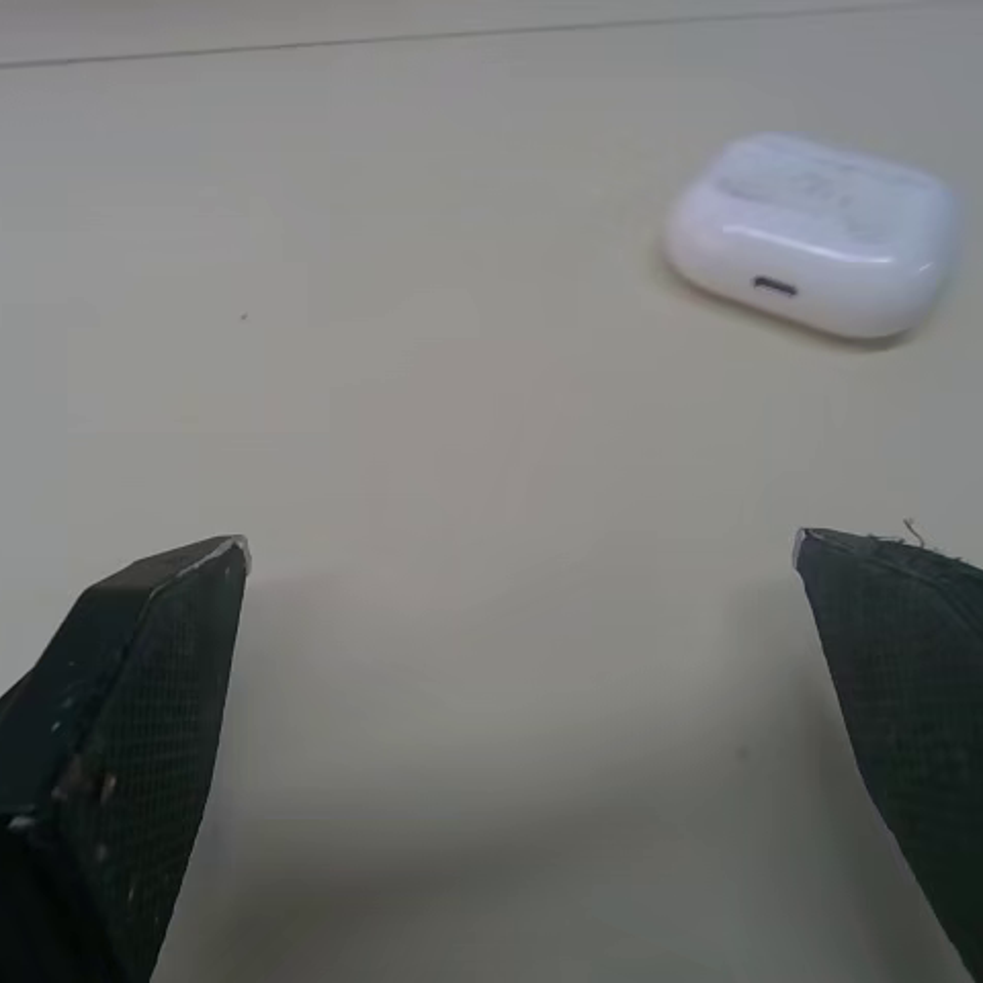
What width must the gripper clear to close on the earbud case at <809, 230> in inches? Return JSON.
=> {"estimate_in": 2.0}
